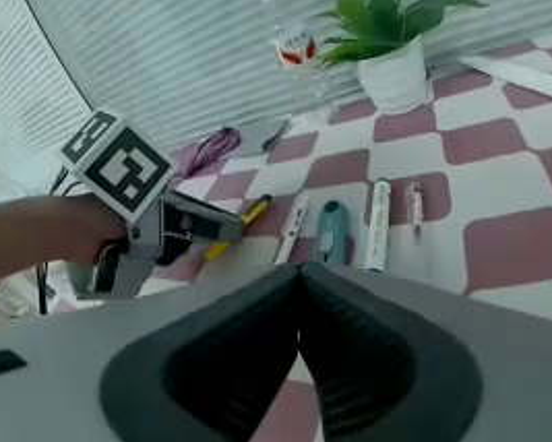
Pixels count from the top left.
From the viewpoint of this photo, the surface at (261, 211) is 0.396 m away.
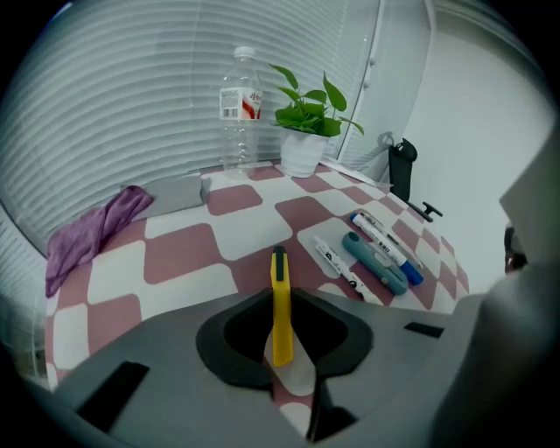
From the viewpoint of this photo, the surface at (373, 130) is 0.588 m away.
